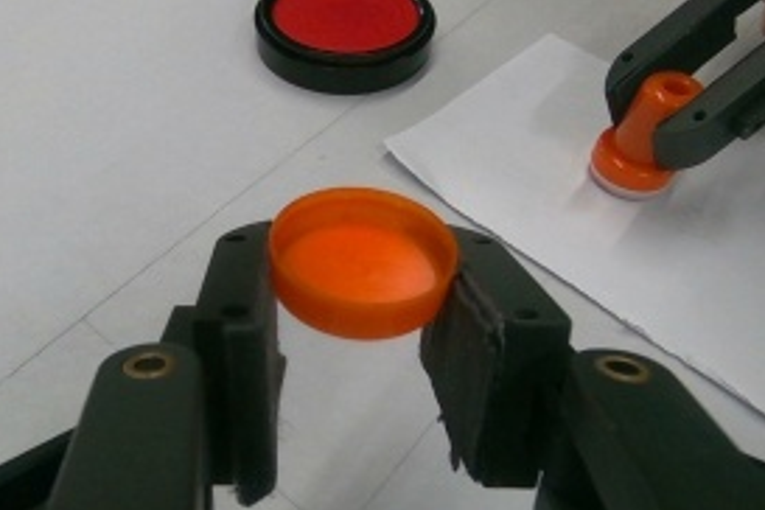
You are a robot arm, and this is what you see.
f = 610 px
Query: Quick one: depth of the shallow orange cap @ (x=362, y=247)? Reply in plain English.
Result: About 11 cm.
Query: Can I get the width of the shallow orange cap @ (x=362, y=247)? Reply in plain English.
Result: About 3 cm, judging by the image.
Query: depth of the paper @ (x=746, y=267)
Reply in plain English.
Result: 18 cm or so.
